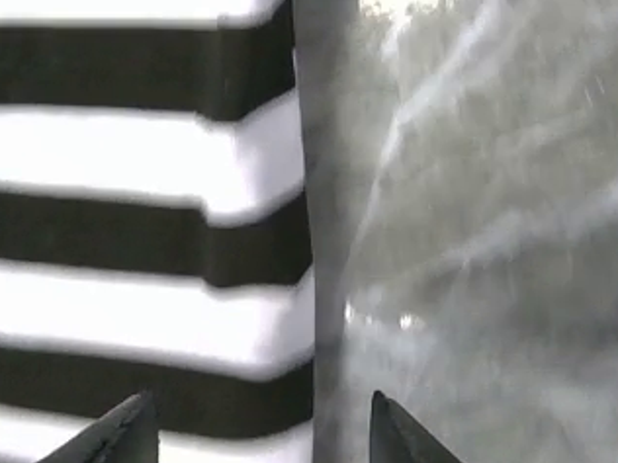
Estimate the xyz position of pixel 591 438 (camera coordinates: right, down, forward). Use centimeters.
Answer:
(6.6, 4.9, 17.7)

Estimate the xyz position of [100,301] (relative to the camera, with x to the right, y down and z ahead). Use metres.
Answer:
(-0.051, 0.017, 0.186)

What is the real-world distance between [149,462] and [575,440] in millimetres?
101

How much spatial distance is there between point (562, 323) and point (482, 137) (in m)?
0.045

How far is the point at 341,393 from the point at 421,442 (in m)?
0.081

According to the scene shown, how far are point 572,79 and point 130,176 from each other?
9.8cm

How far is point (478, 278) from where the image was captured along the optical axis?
0.176 meters

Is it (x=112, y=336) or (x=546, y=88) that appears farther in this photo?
(x=112, y=336)

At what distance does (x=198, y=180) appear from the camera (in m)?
0.173

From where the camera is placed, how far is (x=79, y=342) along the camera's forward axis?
0.190 meters

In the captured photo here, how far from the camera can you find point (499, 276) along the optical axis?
0.175 meters

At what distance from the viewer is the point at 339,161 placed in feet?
0.591

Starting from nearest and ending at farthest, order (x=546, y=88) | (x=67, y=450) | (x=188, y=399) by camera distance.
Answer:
(x=67, y=450)
(x=546, y=88)
(x=188, y=399)

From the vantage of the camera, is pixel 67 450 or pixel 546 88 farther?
pixel 546 88

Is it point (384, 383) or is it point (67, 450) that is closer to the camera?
point (67, 450)

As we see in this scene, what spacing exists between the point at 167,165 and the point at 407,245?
0.058m

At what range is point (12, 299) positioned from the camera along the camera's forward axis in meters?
0.194

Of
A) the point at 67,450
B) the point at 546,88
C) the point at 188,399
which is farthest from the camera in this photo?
the point at 188,399

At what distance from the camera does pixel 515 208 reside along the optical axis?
170 millimetres

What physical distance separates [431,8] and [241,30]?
4.1cm

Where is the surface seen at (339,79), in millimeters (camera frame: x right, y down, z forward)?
(7, -33, 176)

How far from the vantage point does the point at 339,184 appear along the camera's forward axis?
181mm

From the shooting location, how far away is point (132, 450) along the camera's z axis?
12.1 cm
